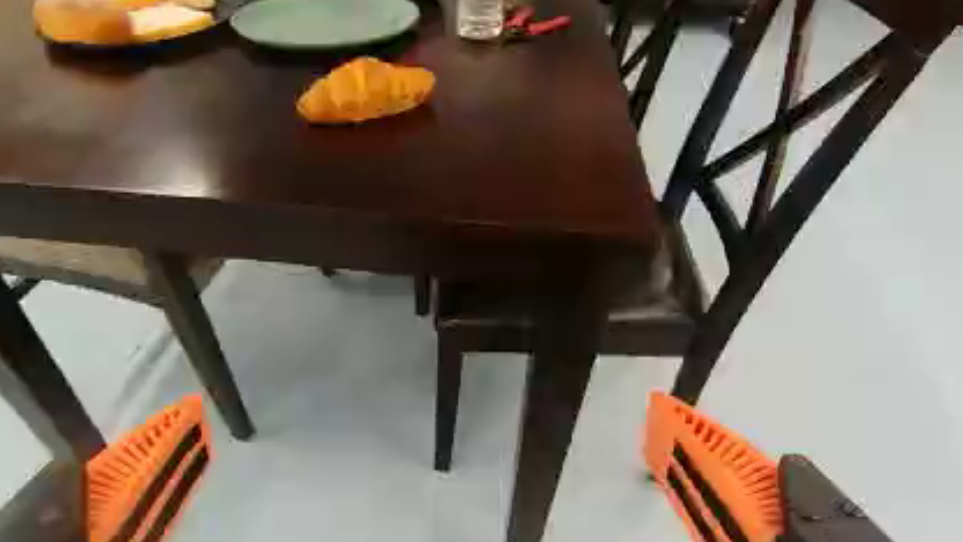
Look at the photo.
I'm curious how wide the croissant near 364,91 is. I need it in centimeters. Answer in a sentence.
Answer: The croissant near 364,91 is roughly 6.2cm across.
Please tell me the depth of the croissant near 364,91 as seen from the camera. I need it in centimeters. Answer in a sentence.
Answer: The croissant near 364,91 lies at roughly 52.2cm from the camera.
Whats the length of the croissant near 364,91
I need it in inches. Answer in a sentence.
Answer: The estimated length of the croissant near 364,91 is 4.9in.
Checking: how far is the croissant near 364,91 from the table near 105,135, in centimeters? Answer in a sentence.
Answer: The straight-line distance between the croissant near 364,91 and the table near 105,135 is 24.6cm.
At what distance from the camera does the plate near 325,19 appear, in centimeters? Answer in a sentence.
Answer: Measured from the camera, the plate near 325,19 is 77.1cm away.
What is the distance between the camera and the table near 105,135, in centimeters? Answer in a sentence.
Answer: Along the camera's viewing axis, the table near 105,135 is 51.4cm out.
